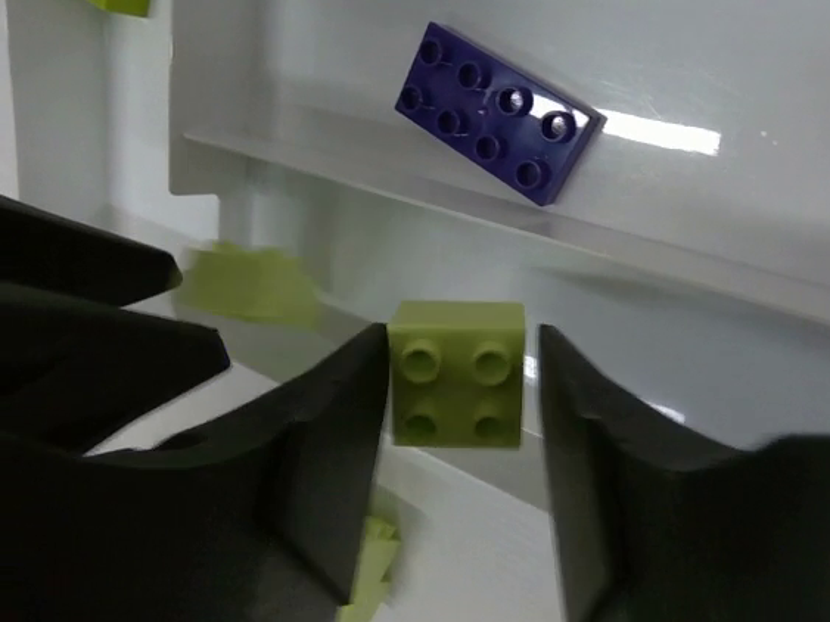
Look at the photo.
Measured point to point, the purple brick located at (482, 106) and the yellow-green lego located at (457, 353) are 3.4 in apart.
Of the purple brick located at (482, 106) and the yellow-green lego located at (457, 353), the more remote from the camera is the purple brick.
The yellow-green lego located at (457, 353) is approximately 1.2 in in width.
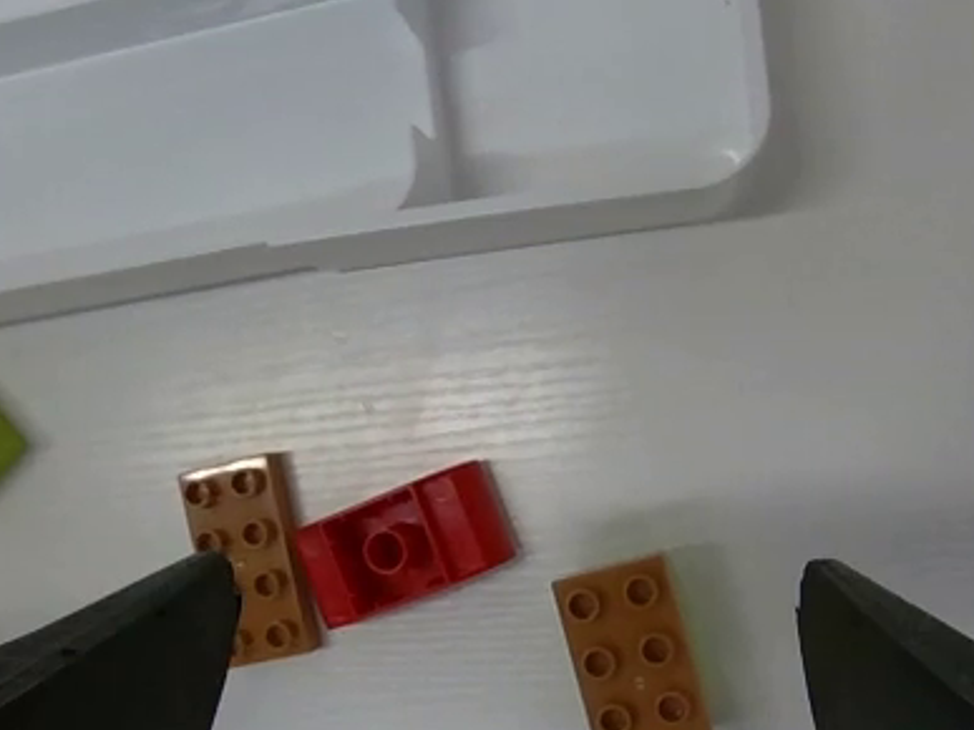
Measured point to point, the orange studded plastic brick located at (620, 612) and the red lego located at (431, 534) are 2.3 in apart.
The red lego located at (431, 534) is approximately 1.3 in in width.
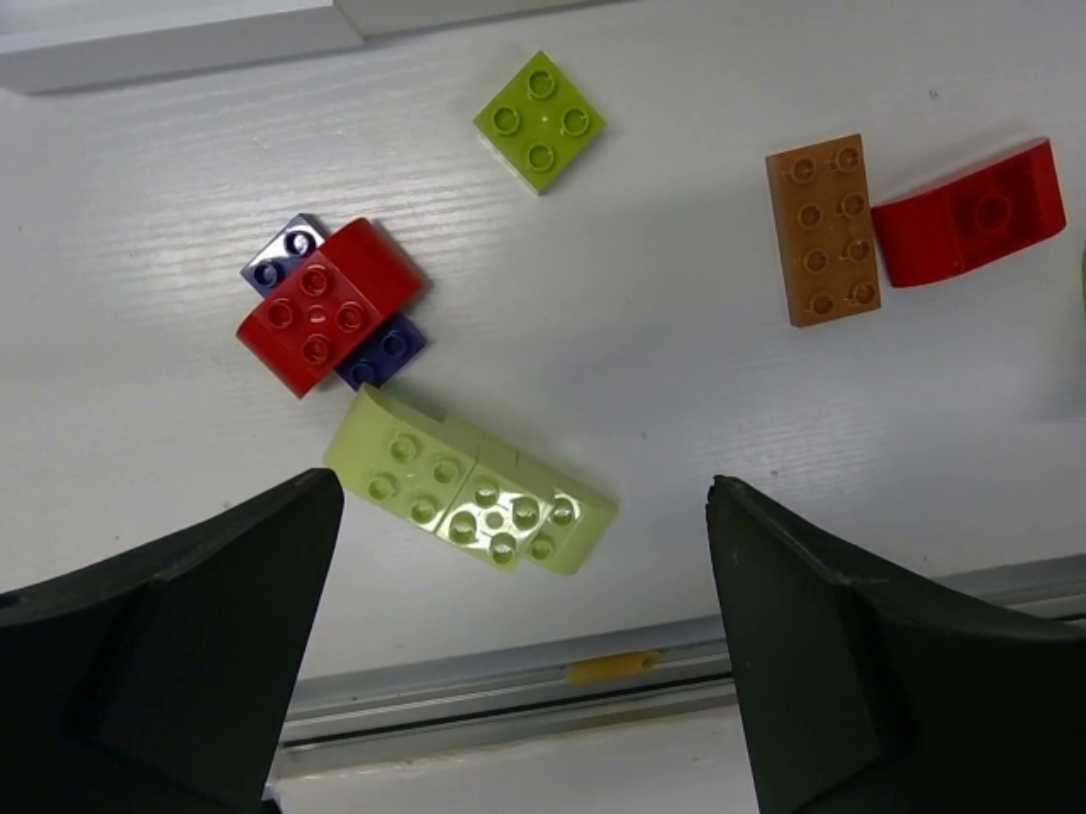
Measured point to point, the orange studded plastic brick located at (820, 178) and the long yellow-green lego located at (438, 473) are 6.7 in apart.
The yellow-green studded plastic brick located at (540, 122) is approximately 1.2 in in width.
